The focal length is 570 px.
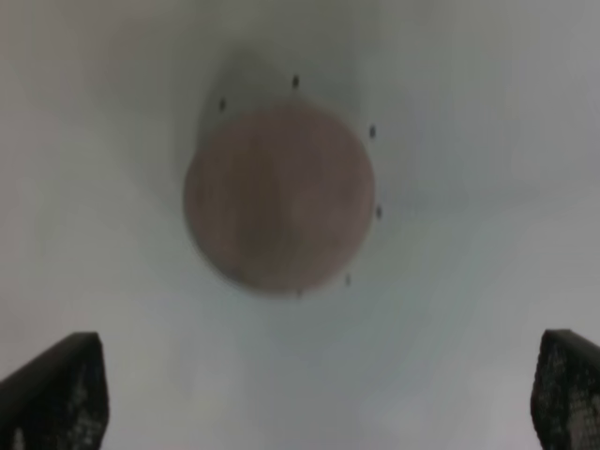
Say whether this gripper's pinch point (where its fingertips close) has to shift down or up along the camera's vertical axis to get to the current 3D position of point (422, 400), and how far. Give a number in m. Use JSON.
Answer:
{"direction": "down", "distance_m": 0.040}

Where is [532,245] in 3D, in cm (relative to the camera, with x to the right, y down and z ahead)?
(8.9, 0.8, 22.2)

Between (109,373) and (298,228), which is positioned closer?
(298,228)

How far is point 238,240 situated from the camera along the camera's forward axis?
0.178m

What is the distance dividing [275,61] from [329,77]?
0.022m

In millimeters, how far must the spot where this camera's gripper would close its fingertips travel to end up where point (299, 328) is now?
108

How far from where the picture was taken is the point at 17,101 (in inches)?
8.81

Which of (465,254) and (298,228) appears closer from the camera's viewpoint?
(298,228)

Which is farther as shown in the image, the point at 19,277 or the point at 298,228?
the point at 19,277

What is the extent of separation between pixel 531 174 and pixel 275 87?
104 millimetres

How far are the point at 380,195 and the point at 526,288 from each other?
0.067 meters

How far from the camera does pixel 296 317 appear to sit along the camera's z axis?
0.746ft

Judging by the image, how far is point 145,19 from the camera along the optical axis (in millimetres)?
220

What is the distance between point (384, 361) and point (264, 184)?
9.5cm

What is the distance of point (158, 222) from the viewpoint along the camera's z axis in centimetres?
22.6

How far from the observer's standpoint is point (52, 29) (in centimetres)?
22.1

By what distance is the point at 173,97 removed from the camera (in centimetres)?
22.2

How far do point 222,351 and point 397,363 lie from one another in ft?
0.230

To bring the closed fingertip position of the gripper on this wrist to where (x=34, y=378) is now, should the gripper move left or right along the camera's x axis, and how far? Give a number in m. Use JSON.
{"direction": "left", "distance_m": 0.050}

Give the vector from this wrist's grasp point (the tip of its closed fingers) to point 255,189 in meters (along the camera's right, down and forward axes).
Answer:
(-0.017, -0.041, 0.056)

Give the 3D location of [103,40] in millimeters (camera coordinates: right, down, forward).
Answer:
(-76, -71, 221)

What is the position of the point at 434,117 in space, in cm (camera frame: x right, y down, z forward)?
(5.1, -4.1, 21.9)

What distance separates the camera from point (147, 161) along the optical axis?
224 millimetres

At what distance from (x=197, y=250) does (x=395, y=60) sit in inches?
4.18

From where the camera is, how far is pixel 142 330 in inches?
9.04
